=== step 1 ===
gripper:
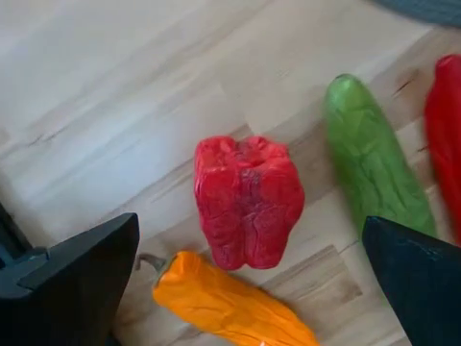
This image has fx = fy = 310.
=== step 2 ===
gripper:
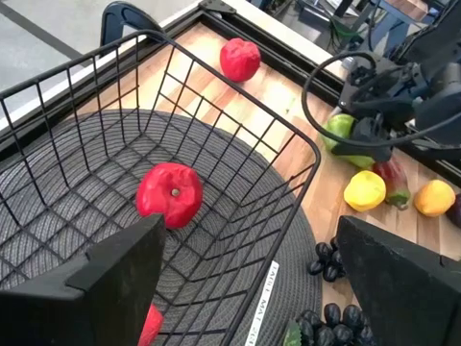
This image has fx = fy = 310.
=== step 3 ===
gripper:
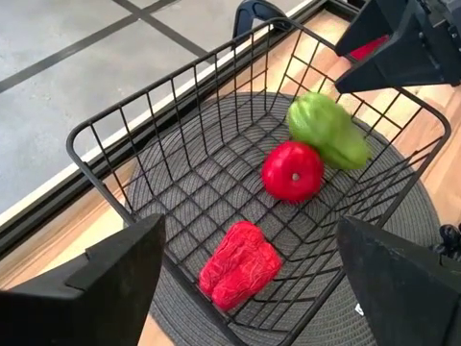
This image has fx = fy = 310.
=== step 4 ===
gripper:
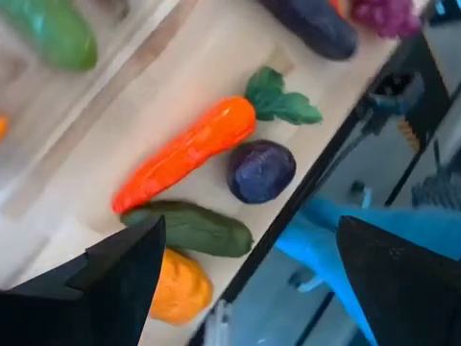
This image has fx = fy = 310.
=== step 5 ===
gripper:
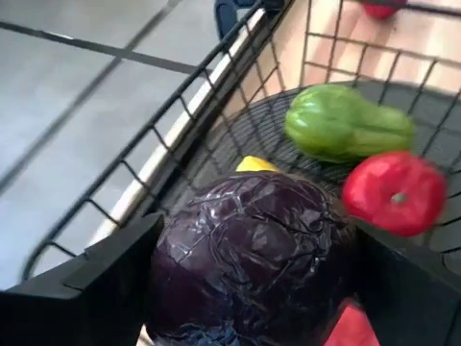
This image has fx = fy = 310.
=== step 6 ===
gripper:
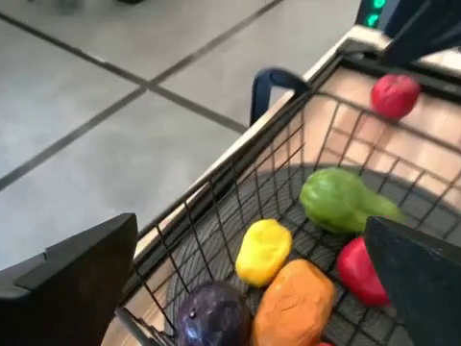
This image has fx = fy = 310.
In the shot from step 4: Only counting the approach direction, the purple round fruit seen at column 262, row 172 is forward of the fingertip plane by 17 centimeters.
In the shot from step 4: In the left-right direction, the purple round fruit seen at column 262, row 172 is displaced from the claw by 2 centimeters right.
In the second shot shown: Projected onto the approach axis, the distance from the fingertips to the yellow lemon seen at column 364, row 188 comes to 31 centimeters.
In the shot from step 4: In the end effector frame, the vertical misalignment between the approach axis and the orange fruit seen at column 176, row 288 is 12 centimeters down.
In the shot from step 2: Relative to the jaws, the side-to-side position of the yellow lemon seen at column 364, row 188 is 18 centimeters right.
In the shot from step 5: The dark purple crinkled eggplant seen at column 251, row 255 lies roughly 4 centimeters from the fingertips.
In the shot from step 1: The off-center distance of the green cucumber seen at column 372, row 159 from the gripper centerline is 7 centimeters right.
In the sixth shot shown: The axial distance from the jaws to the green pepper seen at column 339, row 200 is 19 centimeters.
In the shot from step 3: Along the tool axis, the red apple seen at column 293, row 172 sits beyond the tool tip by 22 centimeters.
